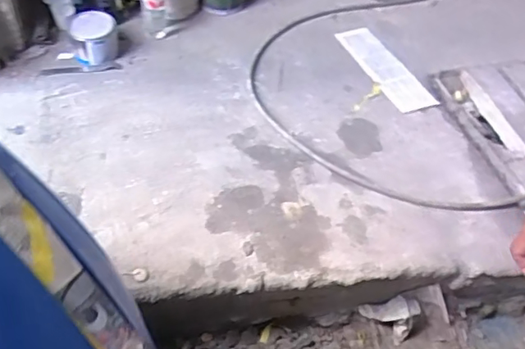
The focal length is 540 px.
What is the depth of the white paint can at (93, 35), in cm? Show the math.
Edge pixels: (93, 10), (93, 66)
Physical size ≈ 16.6 cm
Apparent size = 66 − 10 = 56 px
Depth = focal length × physical size / apparent size = 540 × 16.6 / 56 = 160.1 cm
